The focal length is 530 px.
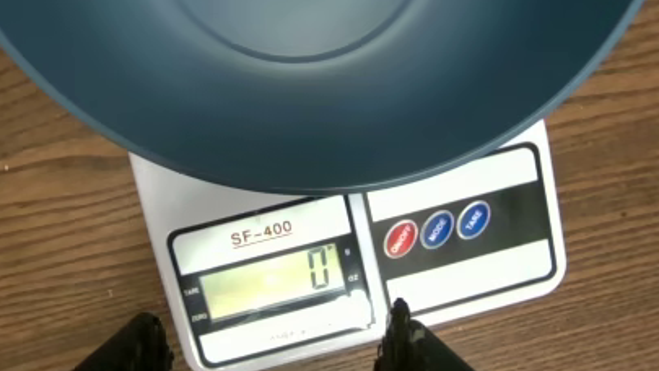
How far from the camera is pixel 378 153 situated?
13.2 cm

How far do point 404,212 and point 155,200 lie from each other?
9.2 cm

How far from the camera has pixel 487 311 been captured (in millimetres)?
230

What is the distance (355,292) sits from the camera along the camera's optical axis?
0.671 feet

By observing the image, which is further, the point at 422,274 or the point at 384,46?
the point at 422,274

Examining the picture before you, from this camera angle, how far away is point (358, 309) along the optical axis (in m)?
0.206

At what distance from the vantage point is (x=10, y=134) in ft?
0.652

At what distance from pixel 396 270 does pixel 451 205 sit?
32 millimetres

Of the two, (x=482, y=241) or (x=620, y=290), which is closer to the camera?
(x=482, y=241)

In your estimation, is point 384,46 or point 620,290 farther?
point 620,290

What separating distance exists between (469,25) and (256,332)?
13.2 centimetres

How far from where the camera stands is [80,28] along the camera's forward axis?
0.134 meters

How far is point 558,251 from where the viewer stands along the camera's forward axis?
0.213 meters

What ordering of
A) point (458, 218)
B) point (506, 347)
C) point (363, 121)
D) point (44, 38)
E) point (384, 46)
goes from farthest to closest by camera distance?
1. point (506, 347)
2. point (458, 218)
3. point (384, 46)
4. point (363, 121)
5. point (44, 38)

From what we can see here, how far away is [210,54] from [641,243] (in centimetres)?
19.5

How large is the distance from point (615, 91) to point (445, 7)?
0.100 meters

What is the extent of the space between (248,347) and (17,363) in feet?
0.313

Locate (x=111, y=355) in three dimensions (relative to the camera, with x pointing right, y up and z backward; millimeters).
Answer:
(-31, -24, -74)

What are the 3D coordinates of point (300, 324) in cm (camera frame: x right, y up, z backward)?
(-1.2, -5.3, -20.4)

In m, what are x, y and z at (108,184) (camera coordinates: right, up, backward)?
(-0.089, 0.000, -0.205)

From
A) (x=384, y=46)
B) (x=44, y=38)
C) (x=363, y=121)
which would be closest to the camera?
(x=44, y=38)

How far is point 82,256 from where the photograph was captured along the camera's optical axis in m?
0.206

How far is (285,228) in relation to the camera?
195 mm
